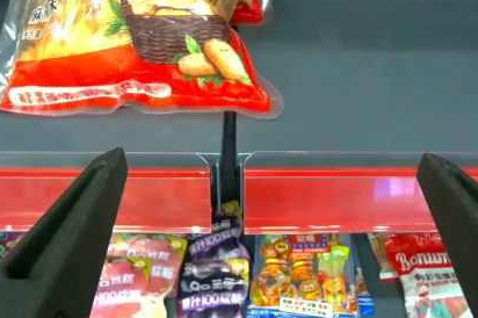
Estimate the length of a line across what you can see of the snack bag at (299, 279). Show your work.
Physical size ≈ 15.2 cm
Opposite edges: (254, 275), (355, 285)
Size in the image = sqrt((355 - 254)^2 + (285 - 275)^2) = 101 px
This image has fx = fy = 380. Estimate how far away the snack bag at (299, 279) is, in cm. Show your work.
Depth = focal length * physical size / size in the image = 380 * 15.2 / 101 = 57.2 cm
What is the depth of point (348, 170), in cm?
21.5
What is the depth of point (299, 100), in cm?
26.1
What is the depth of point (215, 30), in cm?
23.4
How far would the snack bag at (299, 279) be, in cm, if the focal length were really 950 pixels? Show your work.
Depth = focal length * physical size / size in the image = 950 * 15.2 / 101 = 143.0 cm
